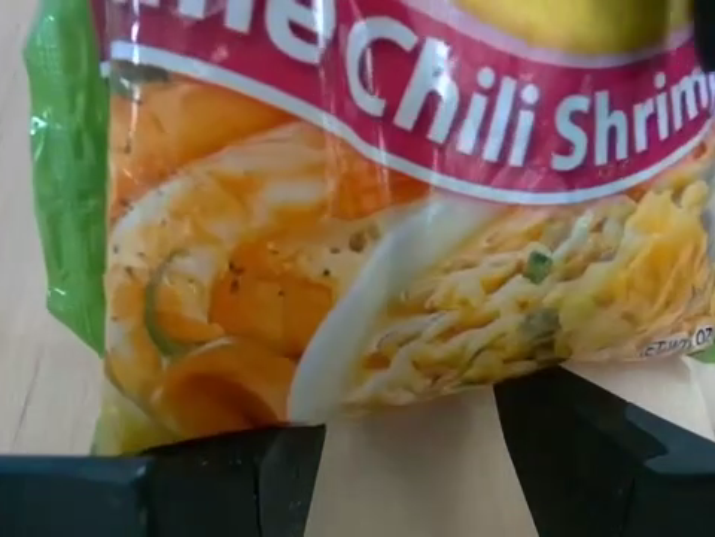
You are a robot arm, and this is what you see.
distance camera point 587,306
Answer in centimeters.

7.3 cm

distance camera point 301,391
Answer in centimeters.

6.6 cm

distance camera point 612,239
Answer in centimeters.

7.1 cm

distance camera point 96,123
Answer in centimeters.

8.1 cm

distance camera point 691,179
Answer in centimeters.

7.3 cm

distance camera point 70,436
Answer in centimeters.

11.1 cm

